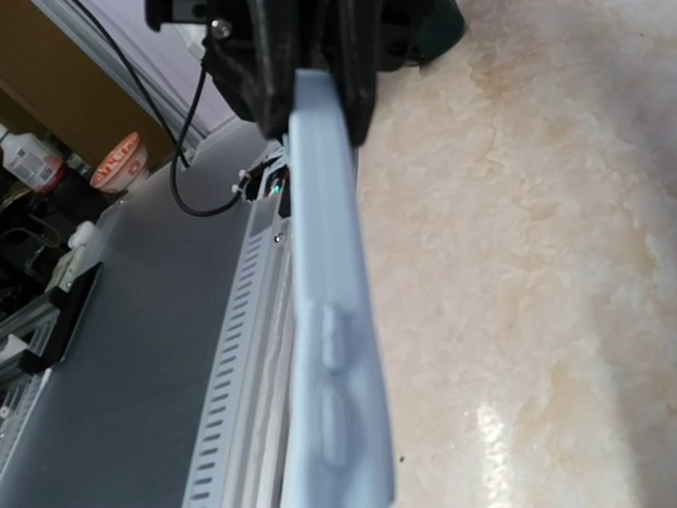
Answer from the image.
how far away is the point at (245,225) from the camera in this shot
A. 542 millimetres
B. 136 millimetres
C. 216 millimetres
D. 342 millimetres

A.

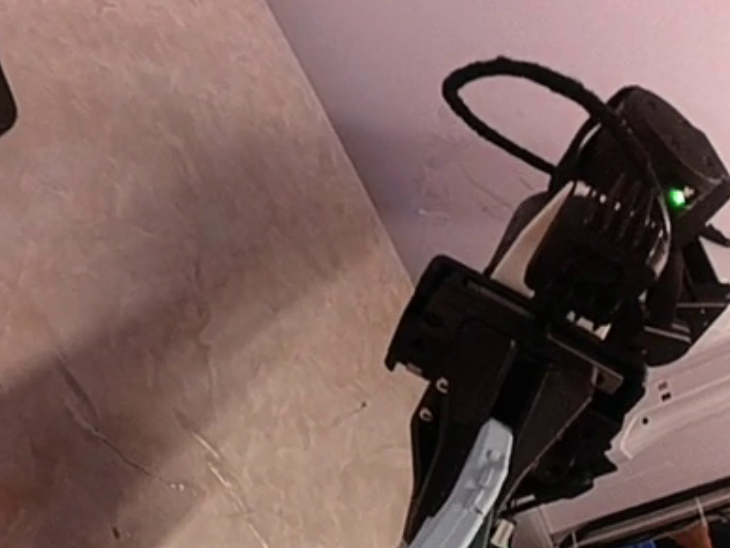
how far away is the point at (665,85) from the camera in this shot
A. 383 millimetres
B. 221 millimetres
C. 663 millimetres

C.

